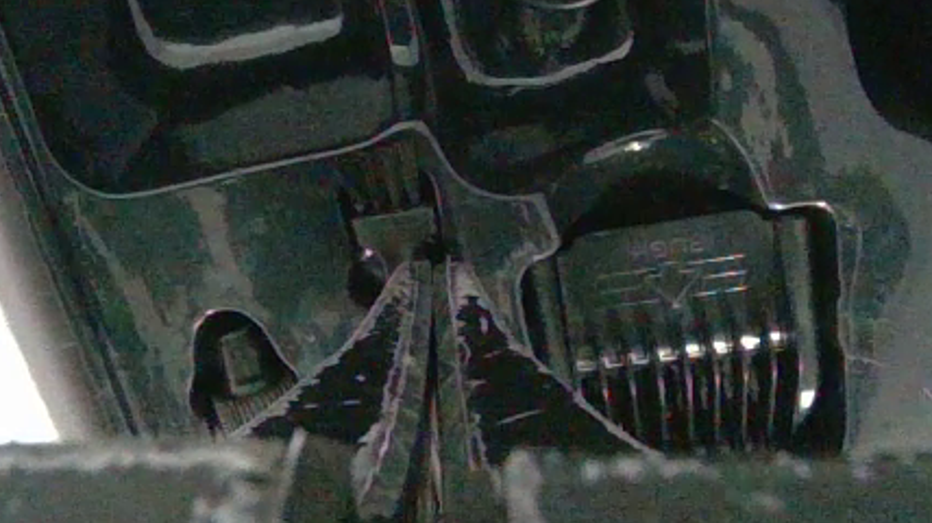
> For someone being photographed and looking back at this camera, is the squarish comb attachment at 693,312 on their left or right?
left
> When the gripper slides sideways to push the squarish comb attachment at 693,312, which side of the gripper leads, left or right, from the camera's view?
right
